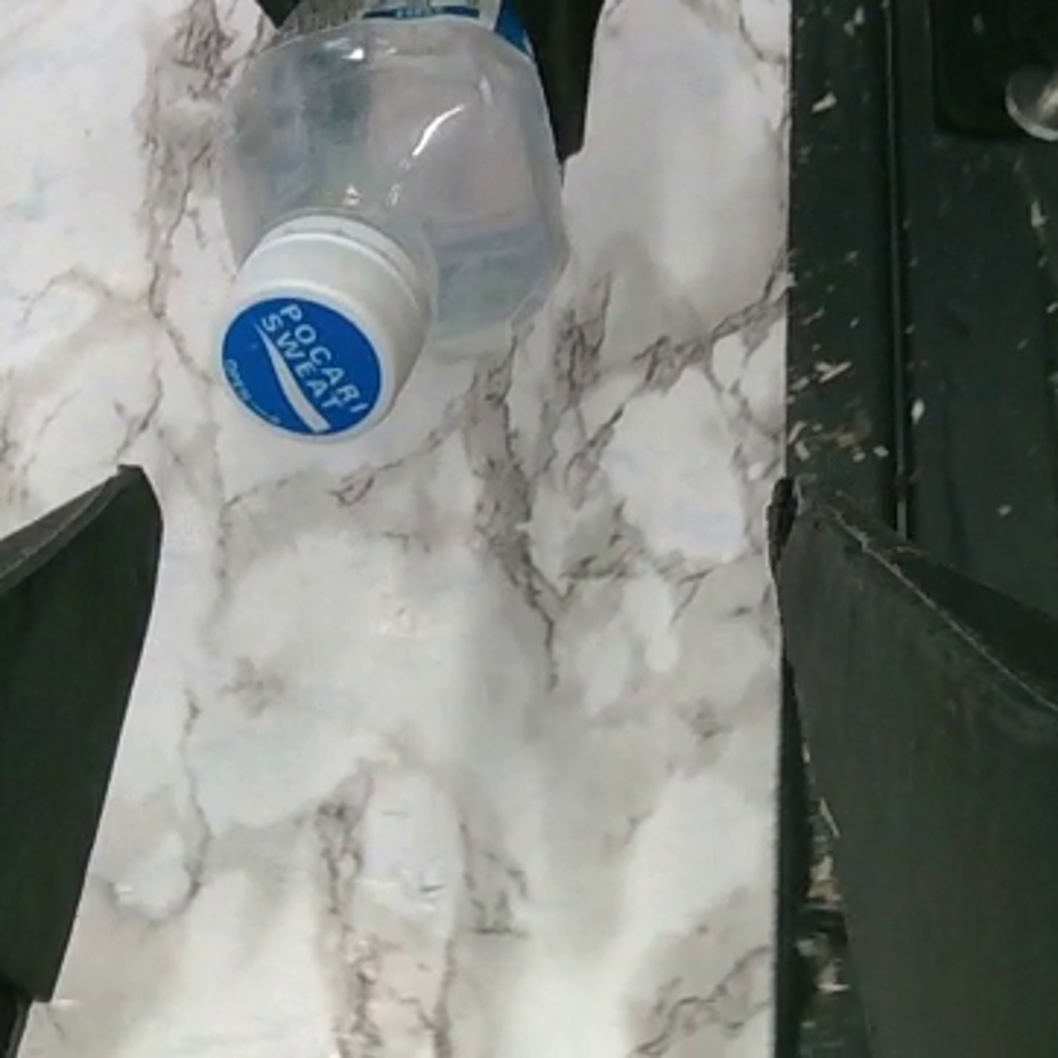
Prompt: Q: distance between the cap at x=325, y=320 and the bottle at x=393, y=208? Measure in centimetres. Leave out the unit.
Response: 2.8

Prompt: Tell me the width of the cap at x=325, y=320 in the real world. Measure in centimetres. Leave out the unit.
Response: 2.9

Prompt: Could you estimate how far the bottle at x=393, y=208 is from the camera? Measure in centimetres. Leave out the unit.
Response: 18.6

